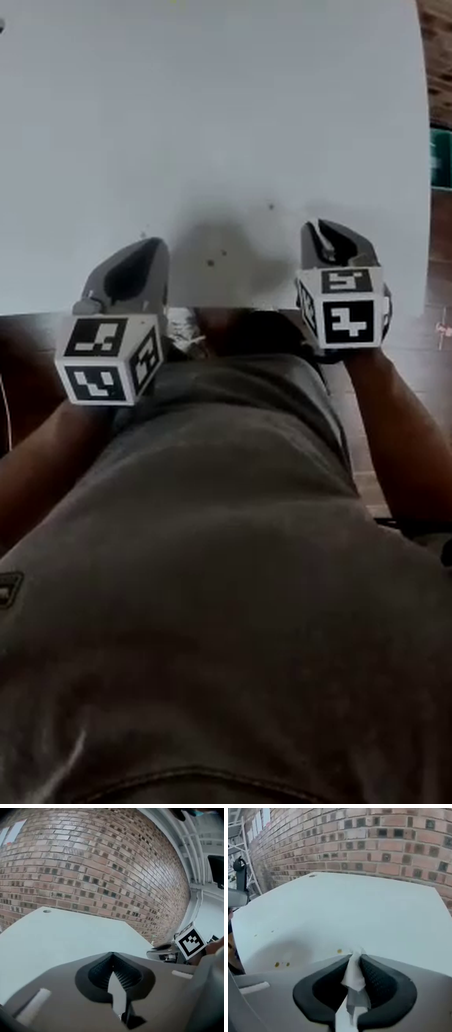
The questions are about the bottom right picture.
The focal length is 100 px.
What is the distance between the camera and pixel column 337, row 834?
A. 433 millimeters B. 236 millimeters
A.
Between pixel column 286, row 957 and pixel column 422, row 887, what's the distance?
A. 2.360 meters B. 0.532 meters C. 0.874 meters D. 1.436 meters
B.
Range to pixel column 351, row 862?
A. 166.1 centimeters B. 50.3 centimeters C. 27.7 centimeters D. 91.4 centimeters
B.
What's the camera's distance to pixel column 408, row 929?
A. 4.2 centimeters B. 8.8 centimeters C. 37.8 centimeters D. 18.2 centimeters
D.
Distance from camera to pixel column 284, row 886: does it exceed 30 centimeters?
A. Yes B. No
A.
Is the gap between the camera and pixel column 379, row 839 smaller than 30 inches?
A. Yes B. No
A.
